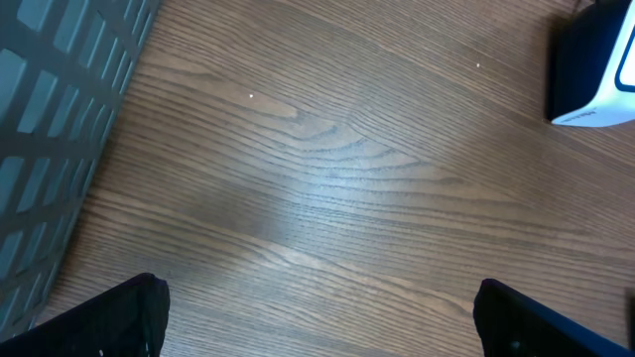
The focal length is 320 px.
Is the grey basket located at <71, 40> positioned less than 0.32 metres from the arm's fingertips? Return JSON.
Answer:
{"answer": true}
